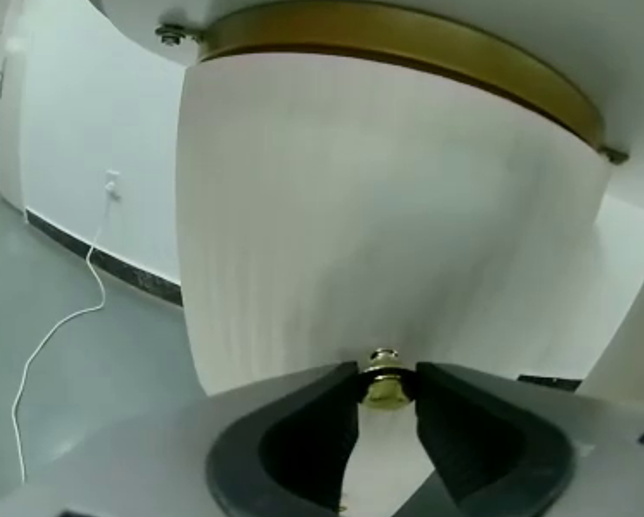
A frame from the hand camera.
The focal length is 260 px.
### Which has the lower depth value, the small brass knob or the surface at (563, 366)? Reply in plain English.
The small brass knob is nearer the lens.

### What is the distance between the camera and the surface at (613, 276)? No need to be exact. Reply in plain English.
Around 0.39 m.

